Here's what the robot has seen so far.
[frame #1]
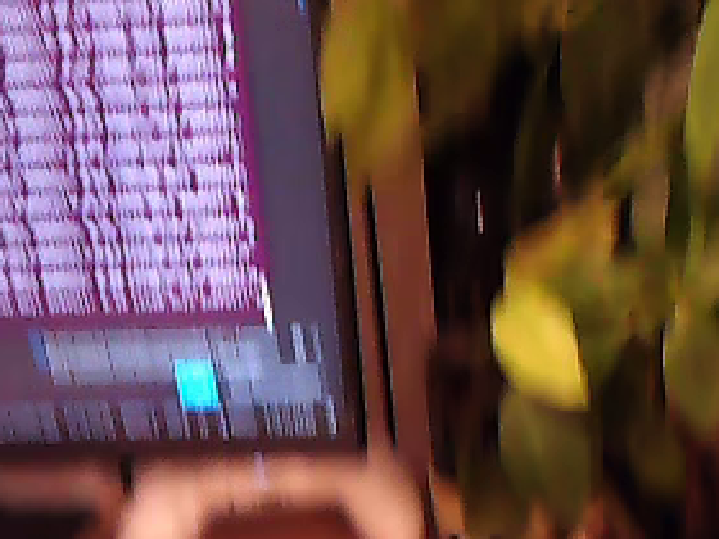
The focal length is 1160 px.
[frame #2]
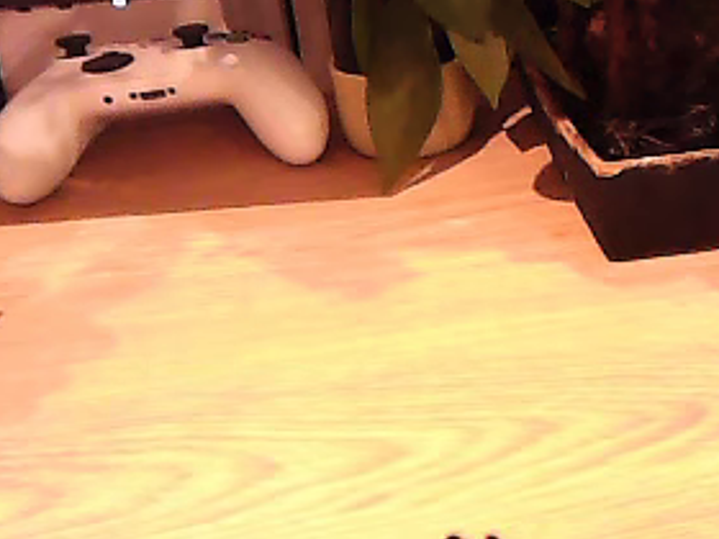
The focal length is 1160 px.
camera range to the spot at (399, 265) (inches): 18.1
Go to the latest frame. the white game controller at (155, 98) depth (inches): 22.3
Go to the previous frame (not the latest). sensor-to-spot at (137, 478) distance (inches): 24.7
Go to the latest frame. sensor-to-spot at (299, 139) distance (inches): 21.7
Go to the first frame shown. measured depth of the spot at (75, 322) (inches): 18.9
